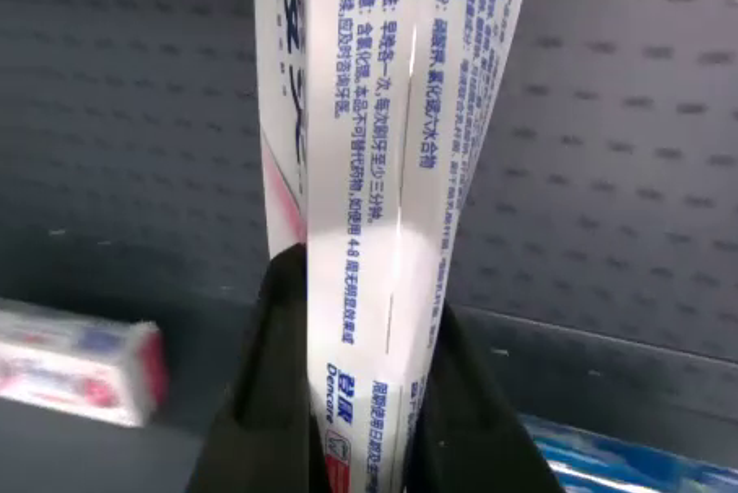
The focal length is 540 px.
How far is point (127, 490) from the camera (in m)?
0.34
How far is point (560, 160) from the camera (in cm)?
33.1
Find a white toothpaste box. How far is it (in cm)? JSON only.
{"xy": [49, 358], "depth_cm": 37.4}
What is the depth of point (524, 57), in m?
0.30
